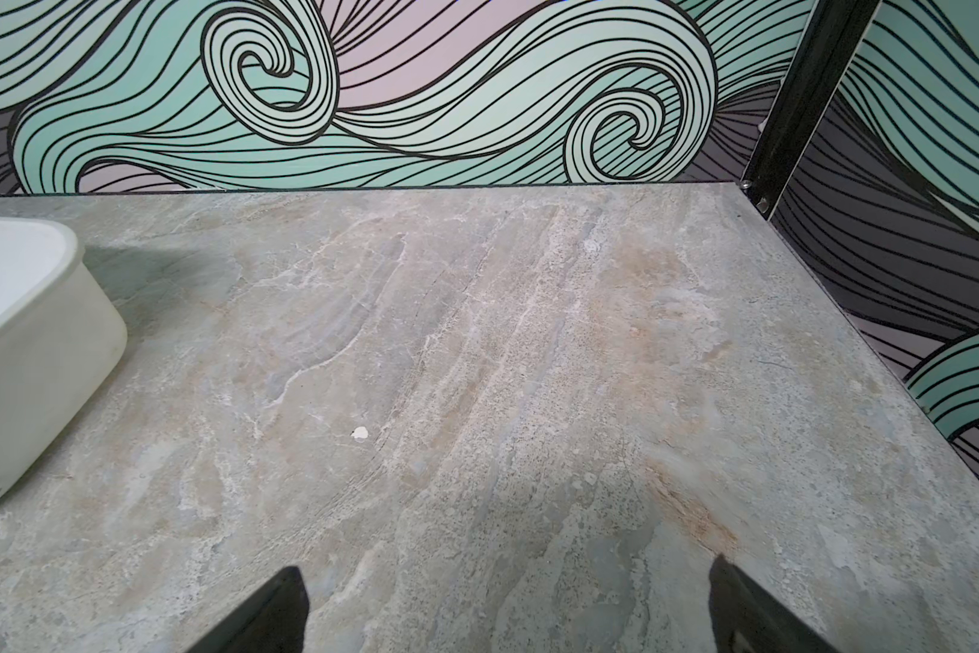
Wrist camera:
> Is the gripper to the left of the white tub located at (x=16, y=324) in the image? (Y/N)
N.
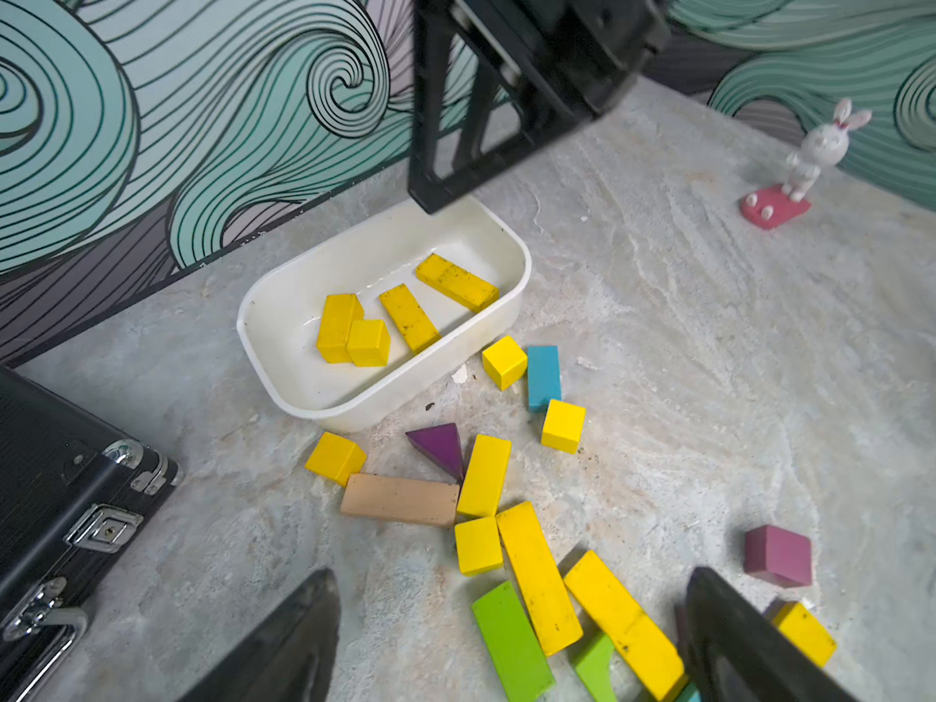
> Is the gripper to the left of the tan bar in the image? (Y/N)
N.
